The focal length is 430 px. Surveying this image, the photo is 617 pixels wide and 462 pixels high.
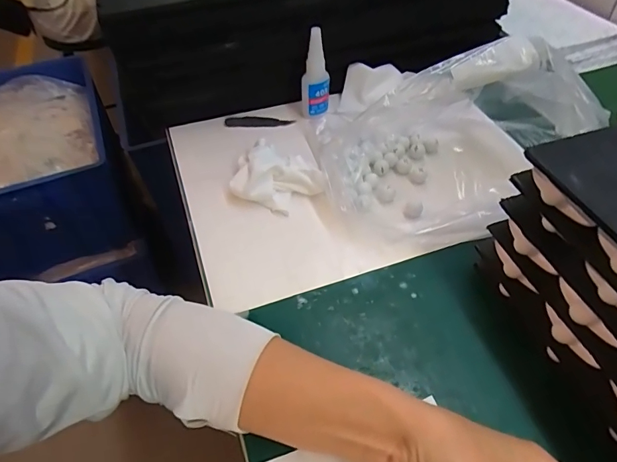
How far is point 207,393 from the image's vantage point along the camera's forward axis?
0.912ft

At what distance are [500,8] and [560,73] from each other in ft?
0.798

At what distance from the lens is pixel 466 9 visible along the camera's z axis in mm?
559

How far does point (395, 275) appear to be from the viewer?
0.390 m

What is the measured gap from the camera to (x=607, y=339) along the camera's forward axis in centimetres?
28.0

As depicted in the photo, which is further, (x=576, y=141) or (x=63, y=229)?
(x=63, y=229)

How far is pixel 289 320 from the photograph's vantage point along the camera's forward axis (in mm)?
362

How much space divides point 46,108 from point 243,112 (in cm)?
80.0

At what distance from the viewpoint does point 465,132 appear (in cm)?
52.7

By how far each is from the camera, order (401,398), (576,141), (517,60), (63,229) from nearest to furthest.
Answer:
(401,398)
(576,141)
(517,60)
(63,229)

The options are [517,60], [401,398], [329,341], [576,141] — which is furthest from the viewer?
[517,60]

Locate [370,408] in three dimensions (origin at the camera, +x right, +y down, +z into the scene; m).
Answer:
(0.036, 0.103, 0.250)

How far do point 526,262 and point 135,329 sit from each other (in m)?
0.287

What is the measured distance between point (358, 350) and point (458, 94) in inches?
10.17

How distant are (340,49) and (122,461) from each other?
1.886 feet

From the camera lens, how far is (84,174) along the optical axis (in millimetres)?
884

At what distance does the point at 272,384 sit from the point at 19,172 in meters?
0.910

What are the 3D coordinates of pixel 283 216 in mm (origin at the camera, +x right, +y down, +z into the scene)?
(-24, -14, 433)

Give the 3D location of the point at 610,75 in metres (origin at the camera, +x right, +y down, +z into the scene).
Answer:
(0.437, -0.225, 0.630)

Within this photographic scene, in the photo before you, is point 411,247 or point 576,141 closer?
point 576,141

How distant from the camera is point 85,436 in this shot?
20.97 inches

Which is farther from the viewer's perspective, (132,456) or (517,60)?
(132,456)

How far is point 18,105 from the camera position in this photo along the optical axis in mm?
1036
